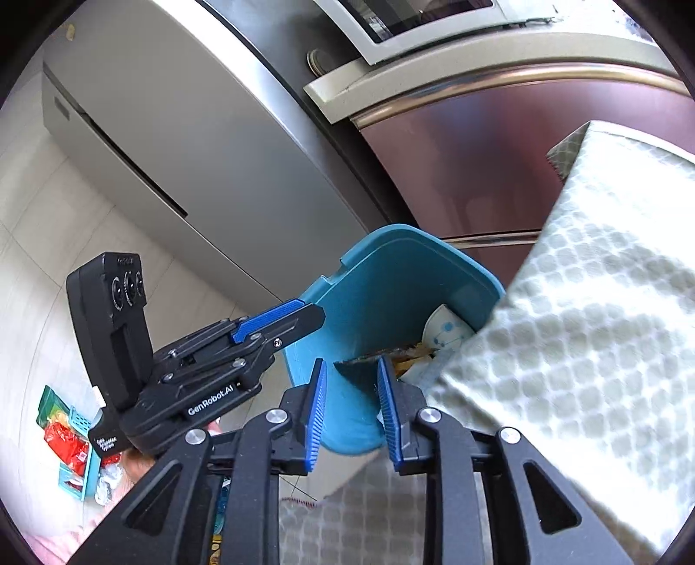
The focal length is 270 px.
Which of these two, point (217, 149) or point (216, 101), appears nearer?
point (216, 101)

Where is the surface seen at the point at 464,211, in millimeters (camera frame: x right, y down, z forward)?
(231, -179, 479)

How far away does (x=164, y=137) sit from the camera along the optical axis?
384mm

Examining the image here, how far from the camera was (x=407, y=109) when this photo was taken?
0.335m

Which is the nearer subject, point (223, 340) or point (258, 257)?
point (223, 340)

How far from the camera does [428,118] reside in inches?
13.29

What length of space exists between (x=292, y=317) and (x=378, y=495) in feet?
0.404

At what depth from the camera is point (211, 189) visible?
507 millimetres

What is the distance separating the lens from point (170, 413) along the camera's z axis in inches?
4.15

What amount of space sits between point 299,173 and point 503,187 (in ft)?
1.194

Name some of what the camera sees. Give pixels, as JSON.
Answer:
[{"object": "golden wrapper", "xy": [391, 352]}]

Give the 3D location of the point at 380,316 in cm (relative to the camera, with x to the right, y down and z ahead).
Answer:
(4.3, 2.1, 36.6)

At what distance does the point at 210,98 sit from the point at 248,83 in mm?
80

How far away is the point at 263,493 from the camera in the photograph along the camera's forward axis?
49mm

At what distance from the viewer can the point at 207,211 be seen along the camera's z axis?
58.5cm

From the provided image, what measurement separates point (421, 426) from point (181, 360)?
0.159 m

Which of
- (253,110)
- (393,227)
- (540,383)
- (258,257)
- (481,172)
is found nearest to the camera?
(540,383)

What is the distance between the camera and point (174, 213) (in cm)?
63.2
